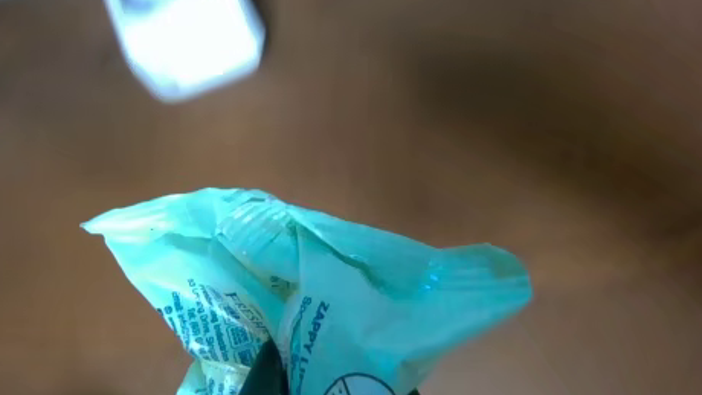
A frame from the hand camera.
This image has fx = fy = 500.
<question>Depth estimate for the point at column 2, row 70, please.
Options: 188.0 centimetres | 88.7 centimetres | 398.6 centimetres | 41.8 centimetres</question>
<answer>41.8 centimetres</answer>
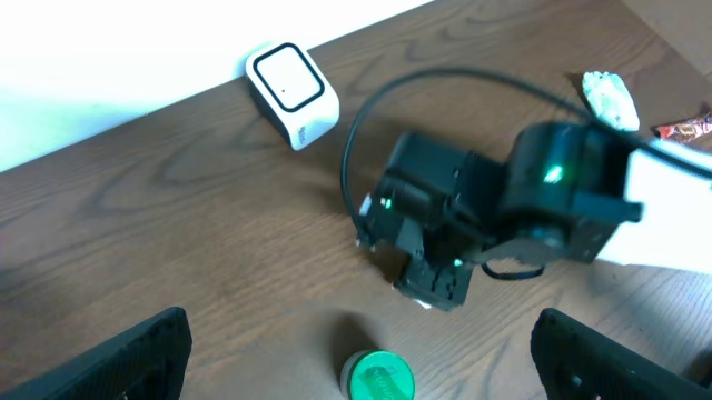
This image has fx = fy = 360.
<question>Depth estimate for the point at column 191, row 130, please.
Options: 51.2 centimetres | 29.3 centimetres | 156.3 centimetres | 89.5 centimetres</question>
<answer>51.2 centimetres</answer>
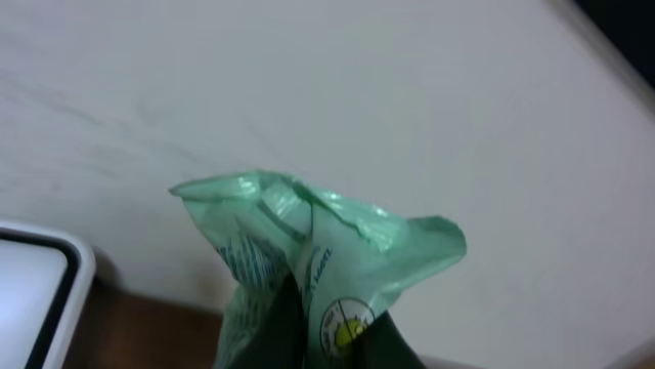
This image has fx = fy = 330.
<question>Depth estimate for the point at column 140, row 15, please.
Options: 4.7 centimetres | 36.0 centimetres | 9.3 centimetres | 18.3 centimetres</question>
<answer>18.3 centimetres</answer>
